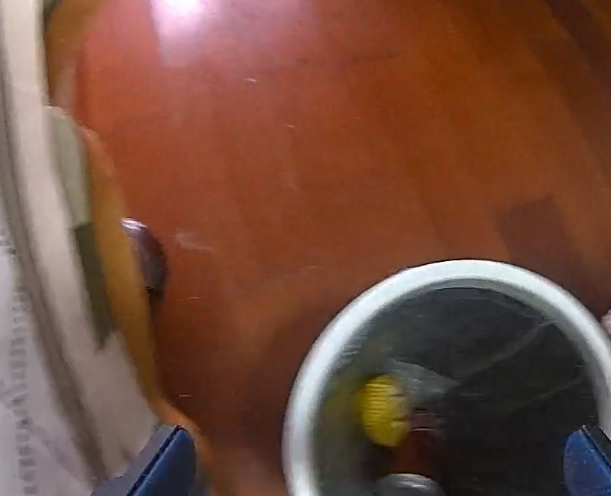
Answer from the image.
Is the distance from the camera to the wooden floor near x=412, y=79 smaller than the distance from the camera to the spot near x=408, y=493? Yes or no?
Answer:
no
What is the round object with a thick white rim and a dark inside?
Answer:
An open container, like a bin
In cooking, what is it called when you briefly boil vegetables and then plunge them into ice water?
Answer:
Blanching
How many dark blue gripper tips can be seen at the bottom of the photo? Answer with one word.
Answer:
Two
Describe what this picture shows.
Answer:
A blurry view of a glossy reddish-brown wooden surface with a white-rimmed round container holding a yellow item, a pale object along the left side, and dark blue gripper tips at the bottom.
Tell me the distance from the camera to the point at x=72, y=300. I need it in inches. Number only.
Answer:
7.9
